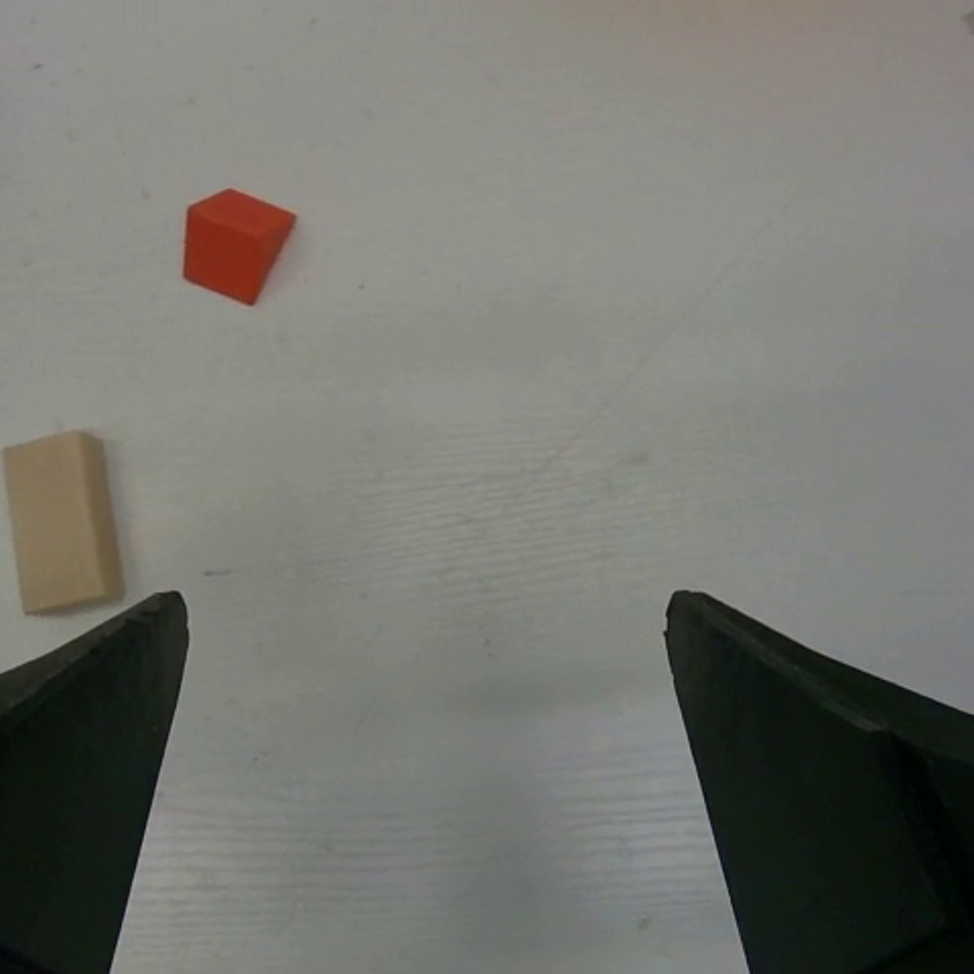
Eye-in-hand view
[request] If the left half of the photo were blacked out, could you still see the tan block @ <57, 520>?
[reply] No
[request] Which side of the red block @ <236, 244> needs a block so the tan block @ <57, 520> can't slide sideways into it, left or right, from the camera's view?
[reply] Left
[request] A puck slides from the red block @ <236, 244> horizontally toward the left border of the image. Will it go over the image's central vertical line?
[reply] No
